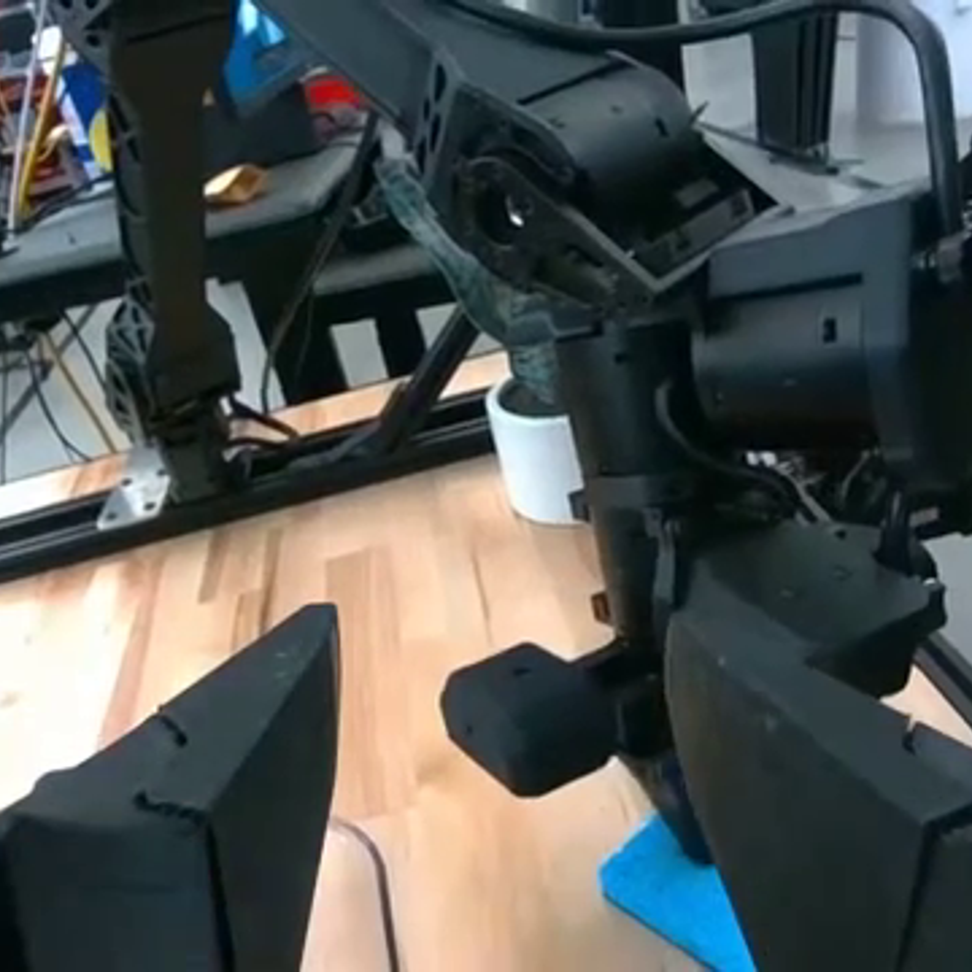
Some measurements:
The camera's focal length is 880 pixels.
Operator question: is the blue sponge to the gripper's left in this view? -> No.
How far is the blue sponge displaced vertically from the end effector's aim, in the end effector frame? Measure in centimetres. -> down 20.1
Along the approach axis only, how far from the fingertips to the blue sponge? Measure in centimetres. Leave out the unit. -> 16.9
